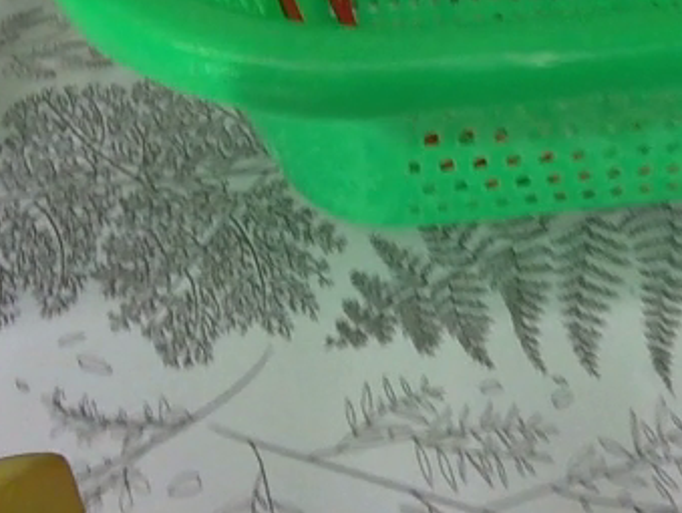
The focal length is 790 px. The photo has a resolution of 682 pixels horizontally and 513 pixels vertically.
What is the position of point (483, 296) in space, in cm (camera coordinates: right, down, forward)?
(3.7, 1.0, 19.9)

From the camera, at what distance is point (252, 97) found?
118mm

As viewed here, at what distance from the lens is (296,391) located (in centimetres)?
19.2

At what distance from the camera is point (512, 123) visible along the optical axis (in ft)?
0.490

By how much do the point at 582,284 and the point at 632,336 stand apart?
1.8 cm

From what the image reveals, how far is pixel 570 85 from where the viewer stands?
0.112m

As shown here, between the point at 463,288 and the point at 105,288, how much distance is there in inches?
3.58

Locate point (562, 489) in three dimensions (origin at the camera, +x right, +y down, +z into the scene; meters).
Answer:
(0.049, 0.052, 0.173)

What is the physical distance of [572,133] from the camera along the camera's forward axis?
0.154 metres

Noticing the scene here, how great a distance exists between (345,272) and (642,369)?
3.09 inches

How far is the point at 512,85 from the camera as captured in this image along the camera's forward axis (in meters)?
0.112

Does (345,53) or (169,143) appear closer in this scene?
(345,53)

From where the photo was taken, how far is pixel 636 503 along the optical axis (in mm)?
169

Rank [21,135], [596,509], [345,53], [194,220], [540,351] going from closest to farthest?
1. [345,53]
2. [596,509]
3. [540,351]
4. [194,220]
5. [21,135]

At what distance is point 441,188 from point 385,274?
0.036m

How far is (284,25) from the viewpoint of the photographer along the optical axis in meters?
0.116

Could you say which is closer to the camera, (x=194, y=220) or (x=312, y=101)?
(x=312, y=101)

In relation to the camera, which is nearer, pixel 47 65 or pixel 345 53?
pixel 345 53

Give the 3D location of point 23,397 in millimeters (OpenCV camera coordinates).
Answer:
(-73, 32, 198)

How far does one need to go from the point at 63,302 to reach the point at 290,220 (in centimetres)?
6.0

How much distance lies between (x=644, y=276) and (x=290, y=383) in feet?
0.307

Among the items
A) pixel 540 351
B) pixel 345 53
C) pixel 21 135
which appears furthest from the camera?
pixel 21 135

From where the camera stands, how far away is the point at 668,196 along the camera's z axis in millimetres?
193
